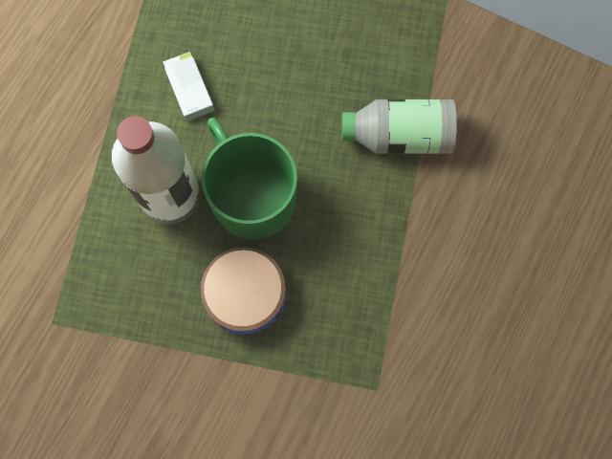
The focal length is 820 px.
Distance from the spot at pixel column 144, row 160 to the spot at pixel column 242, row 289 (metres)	0.172
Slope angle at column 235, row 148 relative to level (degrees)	89
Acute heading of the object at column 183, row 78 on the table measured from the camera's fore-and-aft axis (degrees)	22
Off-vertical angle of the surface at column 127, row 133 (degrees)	90
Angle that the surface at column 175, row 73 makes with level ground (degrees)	0
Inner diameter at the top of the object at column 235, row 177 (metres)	0.087
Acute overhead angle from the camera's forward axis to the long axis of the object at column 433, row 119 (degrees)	89
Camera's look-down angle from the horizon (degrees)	76
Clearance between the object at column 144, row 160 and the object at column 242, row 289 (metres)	0.060
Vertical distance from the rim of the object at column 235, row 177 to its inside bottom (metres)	0.076
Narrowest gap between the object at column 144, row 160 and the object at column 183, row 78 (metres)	0.052
